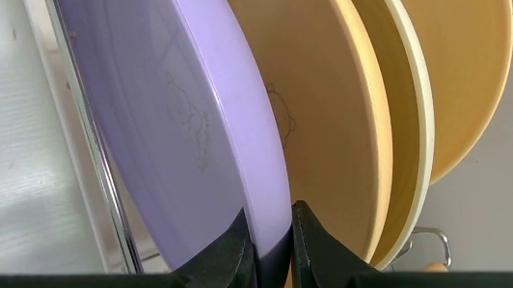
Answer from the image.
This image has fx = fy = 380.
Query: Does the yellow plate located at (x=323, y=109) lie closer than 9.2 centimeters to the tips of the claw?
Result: yep
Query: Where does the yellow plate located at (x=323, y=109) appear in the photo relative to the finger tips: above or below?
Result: above
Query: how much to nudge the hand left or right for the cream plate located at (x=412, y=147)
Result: right 5.1 centimeters
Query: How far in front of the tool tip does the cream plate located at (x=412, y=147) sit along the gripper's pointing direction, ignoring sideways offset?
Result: 1.1 centimeters
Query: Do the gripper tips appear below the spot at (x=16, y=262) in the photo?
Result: nope
